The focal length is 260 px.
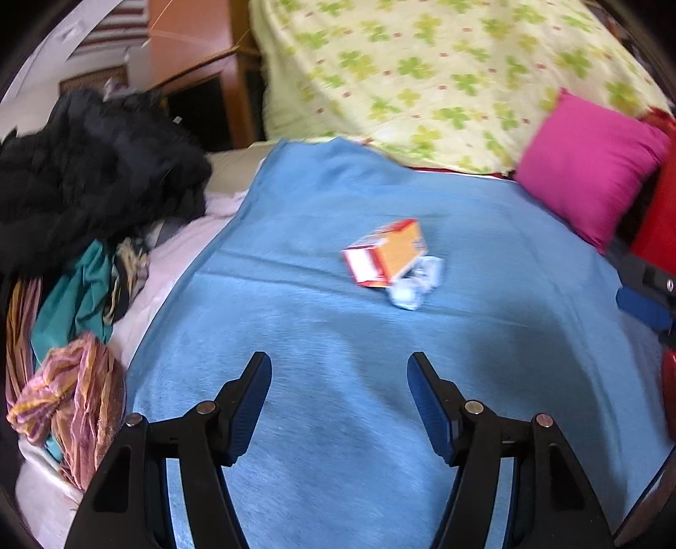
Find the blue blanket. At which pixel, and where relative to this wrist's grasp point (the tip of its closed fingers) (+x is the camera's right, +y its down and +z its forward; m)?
(338, 380), offset (0.001, 0.041, 0.077)

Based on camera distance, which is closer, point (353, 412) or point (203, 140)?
point (353, 412)

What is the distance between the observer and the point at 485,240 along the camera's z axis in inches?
13.39

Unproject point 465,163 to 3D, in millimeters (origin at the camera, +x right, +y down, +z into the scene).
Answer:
(397, -393, 665)

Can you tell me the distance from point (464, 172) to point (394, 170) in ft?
0.874

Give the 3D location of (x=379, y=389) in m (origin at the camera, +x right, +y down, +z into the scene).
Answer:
(0.034, 0.080, 0.198)

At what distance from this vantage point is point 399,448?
0.159 metres

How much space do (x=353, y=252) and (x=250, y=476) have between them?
0.234 metres

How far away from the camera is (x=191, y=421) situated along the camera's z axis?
0.064 m

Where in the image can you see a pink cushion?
[592, 169]

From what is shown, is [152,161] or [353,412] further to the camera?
[152,161]

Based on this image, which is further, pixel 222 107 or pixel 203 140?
pixel 203 140

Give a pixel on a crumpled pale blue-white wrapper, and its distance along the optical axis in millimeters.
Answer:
(416, 283), 254 millimeters

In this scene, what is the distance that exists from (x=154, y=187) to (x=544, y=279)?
0.619 metres

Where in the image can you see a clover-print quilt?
(444,72)

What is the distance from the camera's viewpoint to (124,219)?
34.7 centimetres

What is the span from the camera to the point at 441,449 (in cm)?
6.7

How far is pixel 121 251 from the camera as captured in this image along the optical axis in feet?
1.114

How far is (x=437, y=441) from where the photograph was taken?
0.071 metres

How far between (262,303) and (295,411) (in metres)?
0.133

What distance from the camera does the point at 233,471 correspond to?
15.4 centimetres
